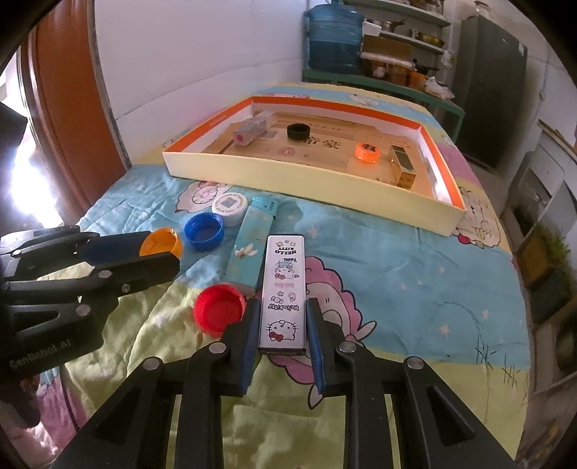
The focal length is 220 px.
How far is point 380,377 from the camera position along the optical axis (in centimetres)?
6.0

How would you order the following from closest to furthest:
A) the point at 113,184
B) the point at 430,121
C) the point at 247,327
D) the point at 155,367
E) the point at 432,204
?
the point at 155,367
the point at 247,327
the point at 432,204
the point at 113,184
the point at 430,121

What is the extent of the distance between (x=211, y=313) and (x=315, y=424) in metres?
0.087

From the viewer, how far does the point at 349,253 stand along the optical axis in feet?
0.502

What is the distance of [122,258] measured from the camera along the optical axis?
0.399ft

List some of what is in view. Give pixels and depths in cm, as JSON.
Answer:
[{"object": "tray", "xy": [310, 180], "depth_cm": 17.4}, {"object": "white case", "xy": [284, 292], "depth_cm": 12.5}]

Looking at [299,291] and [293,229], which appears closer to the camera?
[299,291]

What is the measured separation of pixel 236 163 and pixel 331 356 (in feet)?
0.551

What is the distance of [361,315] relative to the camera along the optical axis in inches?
4.91

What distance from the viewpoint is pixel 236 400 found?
96 millimetres

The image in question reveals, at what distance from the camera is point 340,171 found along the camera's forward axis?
0.218 meters

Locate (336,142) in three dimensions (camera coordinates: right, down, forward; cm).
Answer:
(6.6, -13.4, 25.7)

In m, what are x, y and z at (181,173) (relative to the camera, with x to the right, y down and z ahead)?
(-0.112, -0.080, 0.214)

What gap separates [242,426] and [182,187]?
214 mm

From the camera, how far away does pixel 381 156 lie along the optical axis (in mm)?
242

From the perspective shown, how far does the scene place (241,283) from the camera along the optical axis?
0.130 m

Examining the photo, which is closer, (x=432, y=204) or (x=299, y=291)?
(x=299, y=291)

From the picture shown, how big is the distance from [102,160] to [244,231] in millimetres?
249
